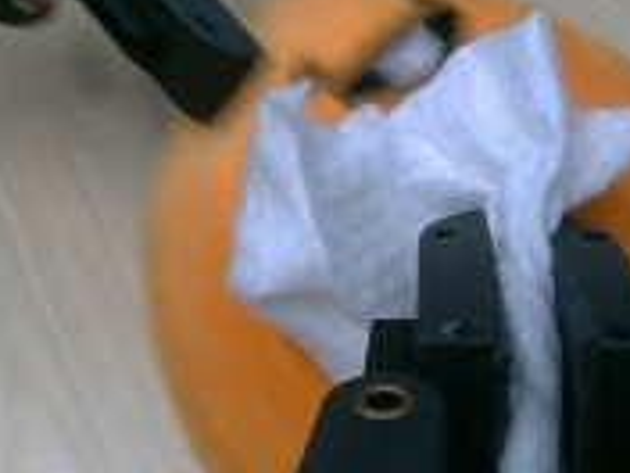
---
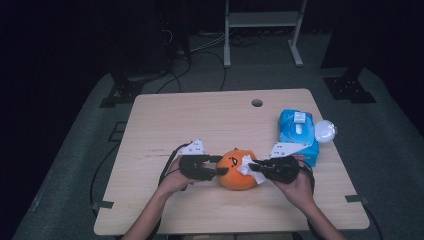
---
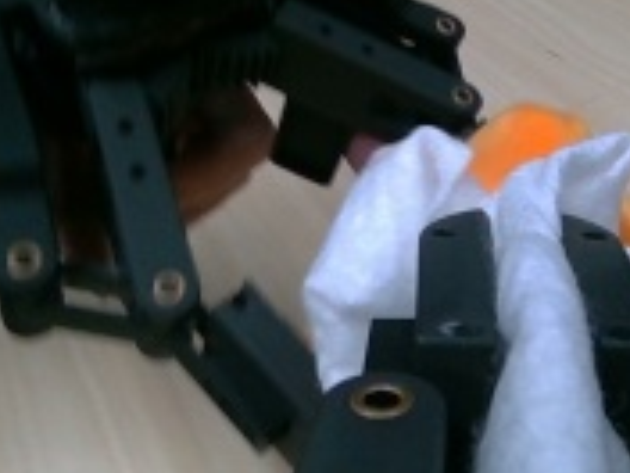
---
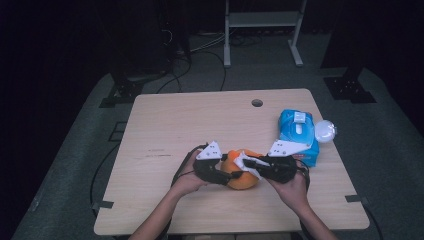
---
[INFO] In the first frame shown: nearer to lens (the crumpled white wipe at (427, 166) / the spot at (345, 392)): spot at (345, 392)
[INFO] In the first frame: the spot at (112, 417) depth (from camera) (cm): 22
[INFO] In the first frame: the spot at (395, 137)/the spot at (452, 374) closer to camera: spot at (452, 374)
